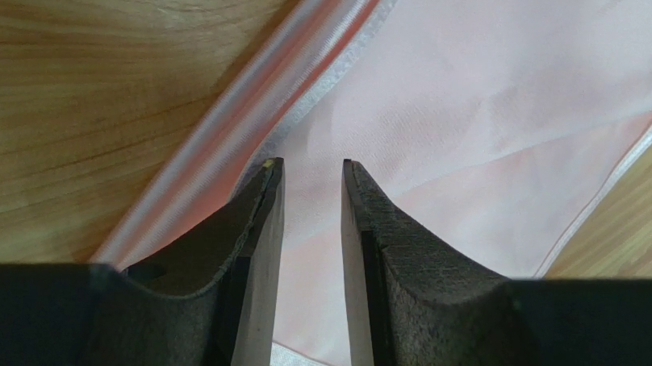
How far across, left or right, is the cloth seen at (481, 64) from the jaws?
For the cloth seen at (481, 64): 69 millimeters to the right.
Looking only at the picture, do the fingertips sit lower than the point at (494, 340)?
No.
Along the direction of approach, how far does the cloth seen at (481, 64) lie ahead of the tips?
71 millimeters.
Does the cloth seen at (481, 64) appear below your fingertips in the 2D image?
No.
